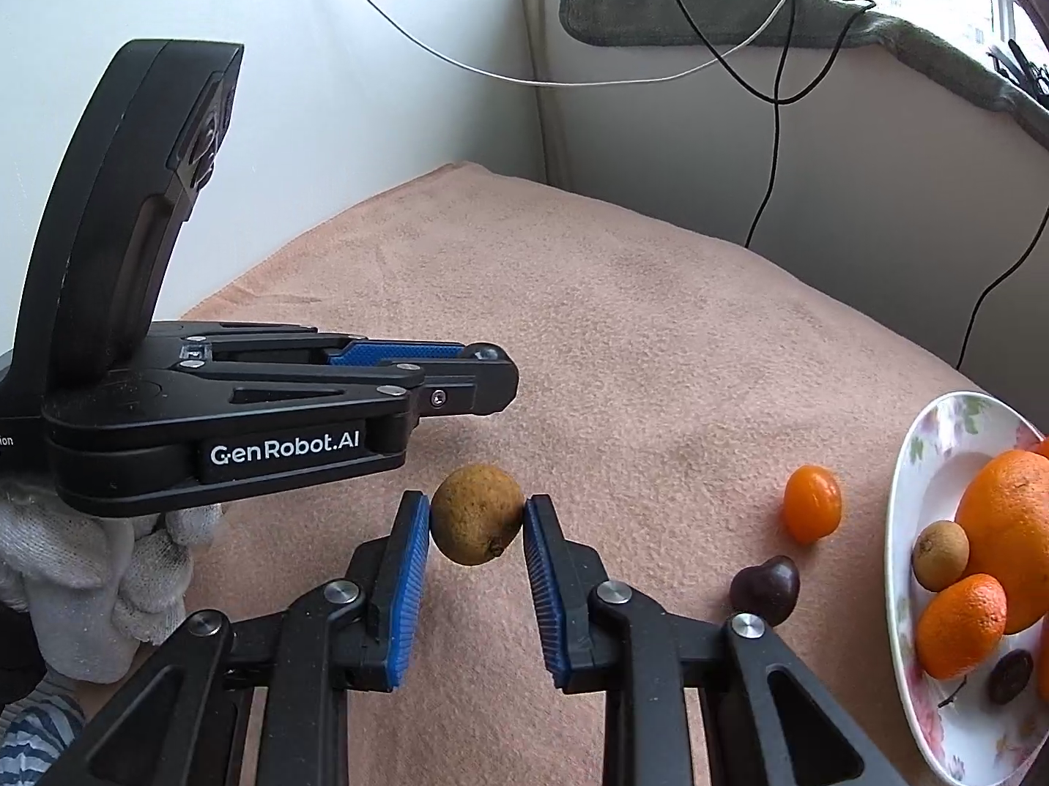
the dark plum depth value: 4.3 inches
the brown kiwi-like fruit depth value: 4.5 inches
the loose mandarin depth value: 4.8 inches
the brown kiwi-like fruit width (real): 1.0 inches
